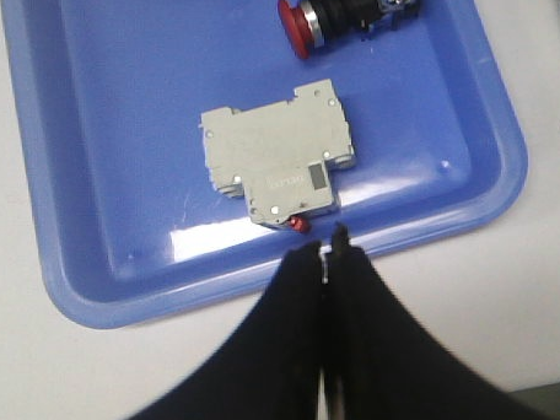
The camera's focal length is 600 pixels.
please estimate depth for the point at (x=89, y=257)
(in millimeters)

343 mm

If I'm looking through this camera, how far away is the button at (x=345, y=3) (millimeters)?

324 mm

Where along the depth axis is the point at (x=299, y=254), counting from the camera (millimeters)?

119 mm

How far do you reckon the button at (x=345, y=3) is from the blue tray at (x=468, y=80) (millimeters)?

80 mm

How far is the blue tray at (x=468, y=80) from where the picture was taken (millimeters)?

318 mm

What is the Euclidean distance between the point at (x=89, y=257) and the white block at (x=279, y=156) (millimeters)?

120 mm

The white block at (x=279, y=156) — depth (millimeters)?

315 mm

